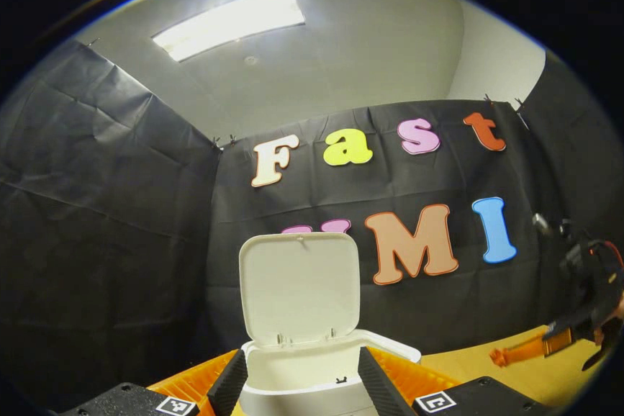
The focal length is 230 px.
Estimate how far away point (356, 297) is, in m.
0.35
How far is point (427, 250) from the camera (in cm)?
72.8
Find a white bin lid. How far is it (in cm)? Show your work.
Pixel: (298, 265)
Edges: (240, 291), (359, 284)
Span in pixels = √((359 - 240)² + (291 - 284)²) = 119 px
Real span ≈ 19.0 cm
Depth = focal length · real span / span in pixels = 230 · 19.0 / 119 = 36.7 cm
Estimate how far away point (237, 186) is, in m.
1.06
